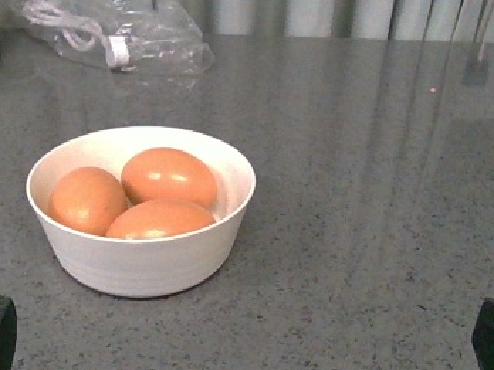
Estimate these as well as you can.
the round white bowl at <155, 267> forward distance from tips along the gripper's pointing direction (millimeters)	133
sideways move to the round white bowl at <155, 267> (millimeters)	left by 24
